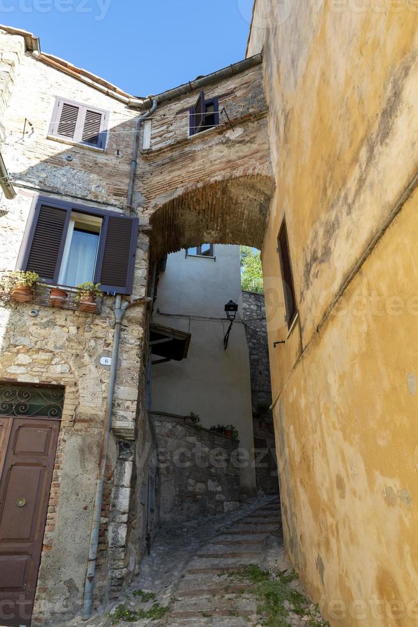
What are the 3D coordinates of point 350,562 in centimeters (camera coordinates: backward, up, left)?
(-335, -202, -115)

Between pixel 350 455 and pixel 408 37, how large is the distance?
117 inches

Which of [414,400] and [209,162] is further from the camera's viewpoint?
[209,162]

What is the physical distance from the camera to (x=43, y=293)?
598 cm

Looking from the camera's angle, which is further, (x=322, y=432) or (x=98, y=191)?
(x=98, y=191)

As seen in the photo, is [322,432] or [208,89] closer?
[322,432]

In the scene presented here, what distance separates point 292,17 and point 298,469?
604 cm

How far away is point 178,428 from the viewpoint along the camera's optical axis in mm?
9031

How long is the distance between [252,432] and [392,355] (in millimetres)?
9050

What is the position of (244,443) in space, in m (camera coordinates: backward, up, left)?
(-10.90, -3.44, -0.94)

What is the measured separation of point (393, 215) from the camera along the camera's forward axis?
2.63 m

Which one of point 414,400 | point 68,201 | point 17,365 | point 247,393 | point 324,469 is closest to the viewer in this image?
point 414,400

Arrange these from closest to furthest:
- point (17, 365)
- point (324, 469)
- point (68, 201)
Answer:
point (324, 469), point (17, 365), point (68, 201)

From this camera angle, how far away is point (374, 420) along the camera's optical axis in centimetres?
291

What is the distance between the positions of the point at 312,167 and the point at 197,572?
17.2ft

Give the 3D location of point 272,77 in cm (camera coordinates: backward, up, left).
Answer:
(-719, 412, -111)

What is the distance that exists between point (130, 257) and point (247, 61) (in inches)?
196

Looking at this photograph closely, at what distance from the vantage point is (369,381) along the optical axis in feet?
9.83

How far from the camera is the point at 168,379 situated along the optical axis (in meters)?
11.1

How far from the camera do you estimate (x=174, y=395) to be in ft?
35.9

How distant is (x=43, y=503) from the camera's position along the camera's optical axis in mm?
4918

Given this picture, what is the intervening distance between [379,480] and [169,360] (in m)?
8.77

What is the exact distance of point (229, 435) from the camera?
10.3 metres
